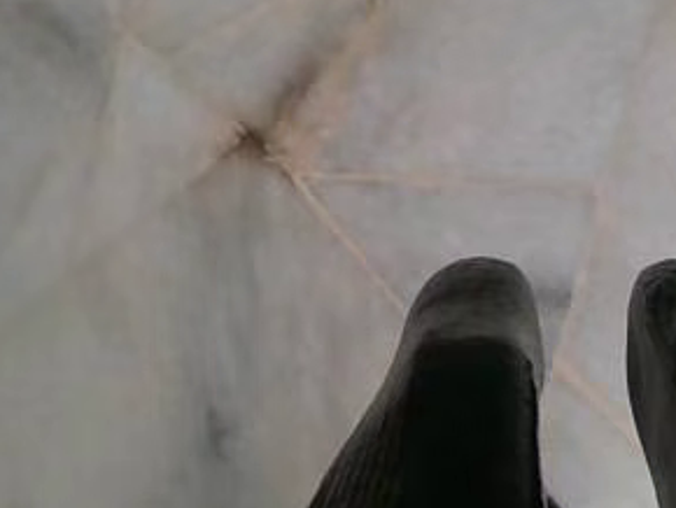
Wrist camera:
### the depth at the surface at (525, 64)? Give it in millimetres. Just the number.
694

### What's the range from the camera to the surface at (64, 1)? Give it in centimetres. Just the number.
80.5

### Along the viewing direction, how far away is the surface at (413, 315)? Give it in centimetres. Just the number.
8.6

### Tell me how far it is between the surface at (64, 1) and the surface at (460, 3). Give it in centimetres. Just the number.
33.2

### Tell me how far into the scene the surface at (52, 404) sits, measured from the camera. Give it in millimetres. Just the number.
728

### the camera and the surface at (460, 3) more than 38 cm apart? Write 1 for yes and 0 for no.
1

